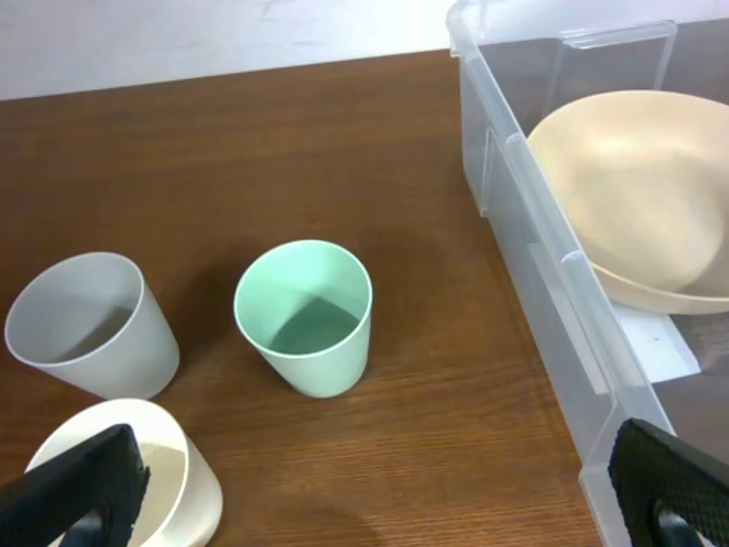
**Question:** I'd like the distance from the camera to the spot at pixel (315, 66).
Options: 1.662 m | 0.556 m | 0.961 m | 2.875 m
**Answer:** 0.556 m

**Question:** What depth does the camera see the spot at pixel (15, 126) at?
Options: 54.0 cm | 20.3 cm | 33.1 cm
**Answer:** 54.0 cm

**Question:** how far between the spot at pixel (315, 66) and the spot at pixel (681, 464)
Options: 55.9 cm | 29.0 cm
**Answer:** 55.9 cm

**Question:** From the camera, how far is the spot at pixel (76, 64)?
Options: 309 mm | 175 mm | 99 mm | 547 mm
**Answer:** 547 mm

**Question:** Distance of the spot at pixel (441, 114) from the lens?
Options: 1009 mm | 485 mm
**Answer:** 485 mm

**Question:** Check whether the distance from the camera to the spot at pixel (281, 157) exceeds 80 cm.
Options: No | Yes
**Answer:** No

